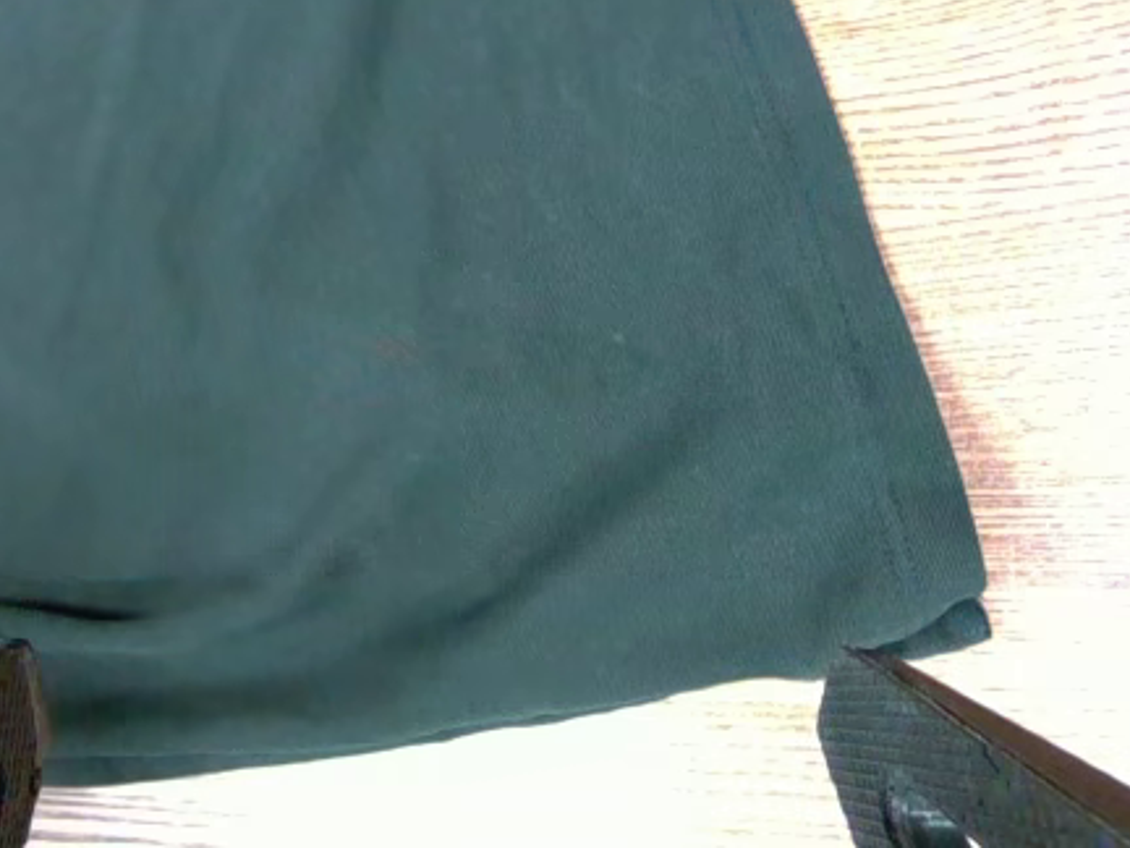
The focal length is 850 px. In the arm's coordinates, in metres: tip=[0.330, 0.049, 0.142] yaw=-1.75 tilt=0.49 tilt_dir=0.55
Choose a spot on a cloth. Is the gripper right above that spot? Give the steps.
Cloth: at (265, 328)
Where the gripper would land: (638, 466)
Gap right in the picture ≈ -0.122 m
Gap up in the picture ≈ 0.038 m
Picture right, in the arm's axes = (cos(yaw), sin(yaw)) = (cos(-1.75), sin(-1.75)) = (-0.178, -0.984)
Picture up, in the arm's axes = (-sin(yaw), cos(yaw)) = (0.984, -0.178)
Move = gap right × picture right + gap up × picture up = -0.122 × (-0.178, -0.984) + 0.038 × (0.984, -0.178) = (0.059, 0.113) m
New position = tip + move = (0.330, 0.049) + (0.059, 0.113) = (0.389, 0.162) m
Distance to move = √(0.059² + 0.113²) = 0.127 m
Lined up (within 0.02 m)? 0.127 ≥ 0.02, so no
